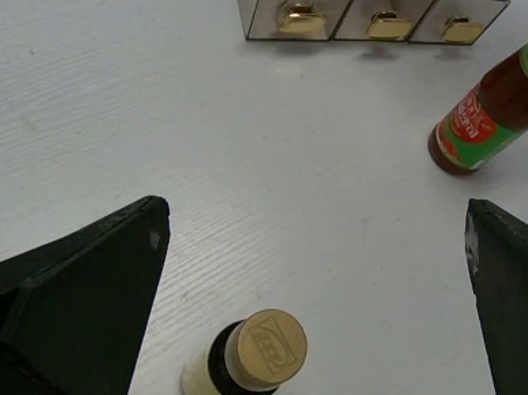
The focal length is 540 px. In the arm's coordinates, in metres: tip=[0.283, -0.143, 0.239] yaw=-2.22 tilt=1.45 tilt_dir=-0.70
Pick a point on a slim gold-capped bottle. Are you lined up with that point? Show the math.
Slim gold-capped bottle: pixel (249, 360)
Where the gripper would land, going straight down: (205, 358)
Gap right in the image ≈ -0.001 m
Gap up in the image ≈ -0.026 m
Image right, in the arm's axes = (cos(yaw), sin(yaw)) = (cos(-2.22), sin(-2.22)) = (-0.605, -0.797)
Image up, in the arm's axes = (-sin(yaw), cos(yaw)) = (0.797, -0.605)
Move = gap right × image right + gap up × image up = -0.001 × (-0.605, -0.797) + (-0.026) × (0.797, -0.605) = (-0.020, 0.017) m
Goal = tip + move = (0.283, -0.143) + (-0.020, 0.017) = (0.263, -0.126) m
Length of the move = √((-0.020)² + 0.017²) = 0.026 m
Lined up (within 0.02 m)? 0.026 ≥ 0.02, so no
